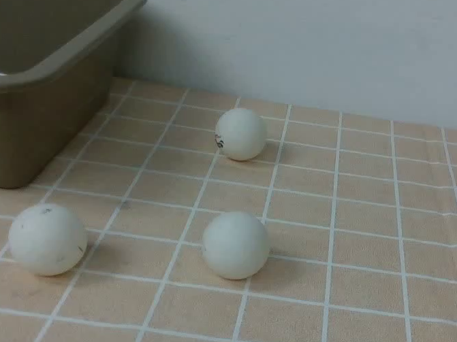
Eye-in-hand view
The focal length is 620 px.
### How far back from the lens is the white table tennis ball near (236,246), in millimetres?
The depth is 346 mm.

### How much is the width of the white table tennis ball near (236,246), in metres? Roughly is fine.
Around 0.04 m across.

